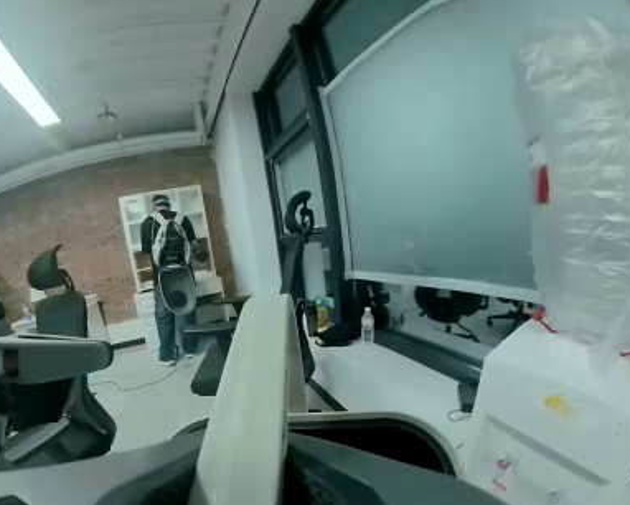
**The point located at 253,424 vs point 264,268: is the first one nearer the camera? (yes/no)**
yes

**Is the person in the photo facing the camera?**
No, facing away.

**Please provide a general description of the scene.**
The photo shows an indoor room resembling an office, with dark swivel chairs, a large frosted panel and dark-framed windows. A person wearing a pack on the back stands before a white shelving unit at the far end. A large item wrapped in clear plastic rests on a white surface at the right.

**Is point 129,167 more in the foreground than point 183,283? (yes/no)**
no

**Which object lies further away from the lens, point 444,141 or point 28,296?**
Looks like point 28,296.

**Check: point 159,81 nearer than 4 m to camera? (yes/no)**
yes

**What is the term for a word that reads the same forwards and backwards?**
Such a word is called a palindrome.

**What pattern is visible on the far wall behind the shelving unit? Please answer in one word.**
Brick

